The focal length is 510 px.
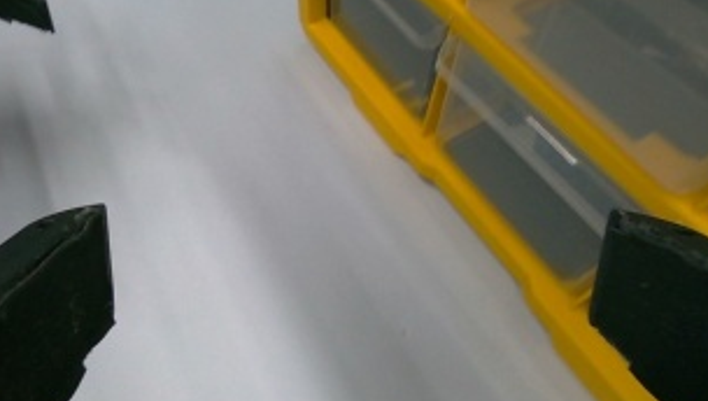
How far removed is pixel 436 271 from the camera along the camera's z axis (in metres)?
0.292

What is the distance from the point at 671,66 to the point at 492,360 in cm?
16.5

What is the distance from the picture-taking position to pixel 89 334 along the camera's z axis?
75mm

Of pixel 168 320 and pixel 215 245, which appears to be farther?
pixel 215 245

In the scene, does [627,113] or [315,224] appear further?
[315,224]

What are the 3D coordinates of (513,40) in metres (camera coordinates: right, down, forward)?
(0.064, -0.065, 0.211)

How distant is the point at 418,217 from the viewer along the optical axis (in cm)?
30.8

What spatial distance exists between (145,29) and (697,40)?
35.4 cm

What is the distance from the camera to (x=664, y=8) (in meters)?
0.156

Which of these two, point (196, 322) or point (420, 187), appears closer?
point (196, 322)

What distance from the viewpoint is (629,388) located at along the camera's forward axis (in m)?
0.244

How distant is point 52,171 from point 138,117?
6.6cm

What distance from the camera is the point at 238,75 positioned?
1.174 feet

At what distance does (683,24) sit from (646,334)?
112 mm

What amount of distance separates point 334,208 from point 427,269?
0.213 feet

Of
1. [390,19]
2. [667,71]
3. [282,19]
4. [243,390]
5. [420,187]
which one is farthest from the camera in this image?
[282,19]

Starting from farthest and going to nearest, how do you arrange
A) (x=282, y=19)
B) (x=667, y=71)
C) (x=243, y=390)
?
(x=282, y=19) > (x=243, y=390) > (x=667, y=71)

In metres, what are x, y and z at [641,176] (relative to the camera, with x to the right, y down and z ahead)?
(0.099, -0.009, 0.187)

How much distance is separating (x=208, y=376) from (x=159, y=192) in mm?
118

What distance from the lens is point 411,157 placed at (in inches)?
12.28

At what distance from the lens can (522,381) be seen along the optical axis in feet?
0.873

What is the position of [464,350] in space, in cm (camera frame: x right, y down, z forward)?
(5.6, 7.7, 27.1)

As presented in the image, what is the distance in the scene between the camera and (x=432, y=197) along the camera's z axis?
316 millimetres
